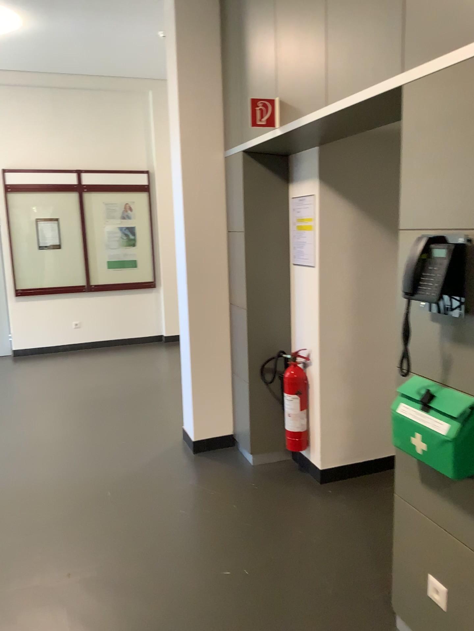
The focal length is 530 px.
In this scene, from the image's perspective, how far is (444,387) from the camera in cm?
175

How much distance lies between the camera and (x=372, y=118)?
2.30 metres

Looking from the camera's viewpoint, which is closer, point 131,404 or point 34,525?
point 34,525

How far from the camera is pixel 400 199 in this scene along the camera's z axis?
182cm

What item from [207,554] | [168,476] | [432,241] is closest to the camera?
[432,241]

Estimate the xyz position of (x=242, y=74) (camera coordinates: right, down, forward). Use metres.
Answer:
(0.04, -1.43, 3.20)

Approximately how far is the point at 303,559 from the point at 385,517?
23.5 inches

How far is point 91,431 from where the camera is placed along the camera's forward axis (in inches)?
165

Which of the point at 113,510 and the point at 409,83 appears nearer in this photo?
the point at 409,83

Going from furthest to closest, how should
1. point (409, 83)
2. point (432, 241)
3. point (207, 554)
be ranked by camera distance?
point (207, 554) > point (409, 83) > point (432, 241)

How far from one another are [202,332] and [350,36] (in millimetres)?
2206

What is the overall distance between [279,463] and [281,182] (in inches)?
73.7

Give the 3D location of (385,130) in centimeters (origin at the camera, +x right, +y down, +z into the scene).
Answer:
(85, -101, 298)

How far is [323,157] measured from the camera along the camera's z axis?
2.99 metres

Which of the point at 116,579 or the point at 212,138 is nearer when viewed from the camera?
the point at 116,579

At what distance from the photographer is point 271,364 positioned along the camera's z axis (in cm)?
352

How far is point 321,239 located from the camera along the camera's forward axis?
305 centimetres

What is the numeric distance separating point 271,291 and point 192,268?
0.64 metres

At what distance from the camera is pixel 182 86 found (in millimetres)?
3471

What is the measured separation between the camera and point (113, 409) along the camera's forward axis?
471cm

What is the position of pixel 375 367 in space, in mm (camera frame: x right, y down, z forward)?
(883, 373, 3330)

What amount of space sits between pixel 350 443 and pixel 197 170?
2075mm

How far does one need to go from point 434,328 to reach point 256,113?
161cm
